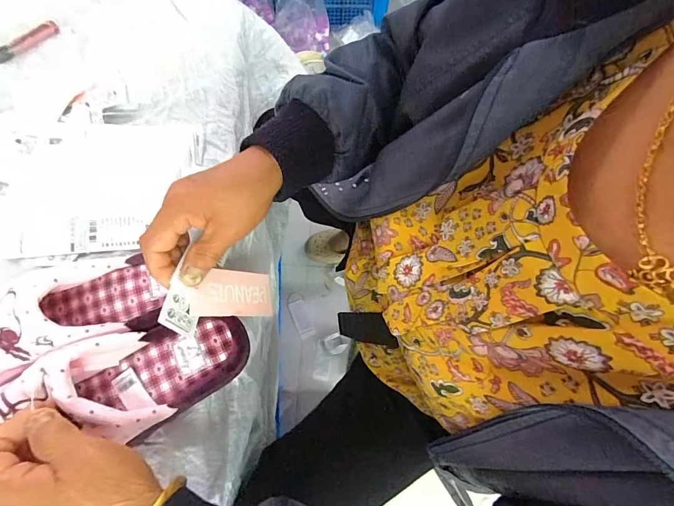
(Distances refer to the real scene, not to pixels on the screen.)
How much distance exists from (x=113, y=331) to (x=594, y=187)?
368mm

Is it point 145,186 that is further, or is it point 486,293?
point 145,186

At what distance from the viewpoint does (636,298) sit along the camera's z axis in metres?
0.141

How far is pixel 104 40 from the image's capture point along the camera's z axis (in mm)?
492

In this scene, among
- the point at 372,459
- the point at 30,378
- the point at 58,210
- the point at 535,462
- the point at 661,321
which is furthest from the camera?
the point at 372,459

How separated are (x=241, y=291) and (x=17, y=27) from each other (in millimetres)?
521

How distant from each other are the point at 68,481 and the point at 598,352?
0.298 m

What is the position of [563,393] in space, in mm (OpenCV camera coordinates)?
(111, 69, 178)

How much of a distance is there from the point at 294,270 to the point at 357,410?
47.5cm

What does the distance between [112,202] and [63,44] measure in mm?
280

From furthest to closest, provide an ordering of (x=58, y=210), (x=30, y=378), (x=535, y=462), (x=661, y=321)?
1. (x=58, y=210)
2. (x=30, y=378)
3. (x=535, y=462)
4. (x=661, y=321)

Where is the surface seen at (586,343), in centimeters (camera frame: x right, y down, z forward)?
(11.1, 4.0, 16.1)

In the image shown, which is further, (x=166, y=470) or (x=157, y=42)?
(x=157, y=42)

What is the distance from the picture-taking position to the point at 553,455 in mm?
178

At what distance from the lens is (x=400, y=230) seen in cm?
29.1

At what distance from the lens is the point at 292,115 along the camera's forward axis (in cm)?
31.7

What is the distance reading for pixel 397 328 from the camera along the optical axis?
29.2 cm

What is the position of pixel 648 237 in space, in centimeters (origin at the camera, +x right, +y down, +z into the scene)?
(12.3, -0.6, 14.3)

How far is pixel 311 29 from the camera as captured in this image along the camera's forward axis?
1157 mm

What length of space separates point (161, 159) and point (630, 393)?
1.522ft

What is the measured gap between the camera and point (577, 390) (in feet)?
0.566

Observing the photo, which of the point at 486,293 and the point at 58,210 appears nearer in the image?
the point at 486,293

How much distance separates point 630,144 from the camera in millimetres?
153
